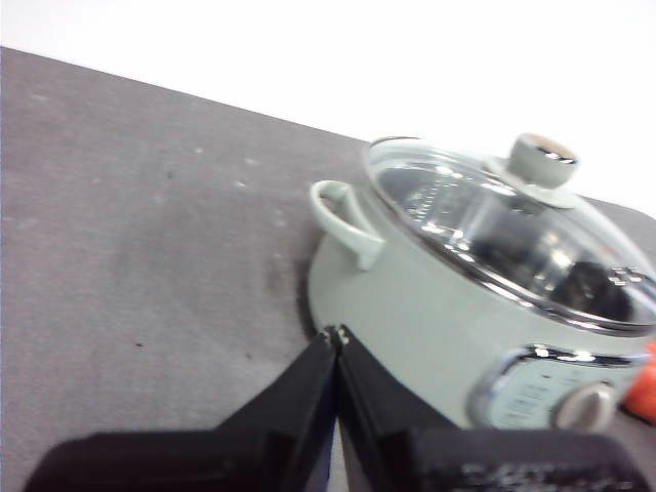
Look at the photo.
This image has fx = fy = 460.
- if the hand moves 20 centimetres straight ahead, does it still fall short of the knob at (586, 409)
A. Yes
B. No
- B.
- Give me the fingertip distance to the pot at (490, 287).
A. 3 centimetres
B. 8 centimetres
C. 15 centimetres
D. 5 centimetres
- C.
- Along the gripper frame's vertical axis, how far is the knob at (586, 409) from where the gripper points?
A. up 11 centimetres
B. down 11 centimetres
- B.
- The knob at (586, 409), left or right of the fingertips, and how much?
A. left 15 centimetres
B. right 15 centimetres
- B.
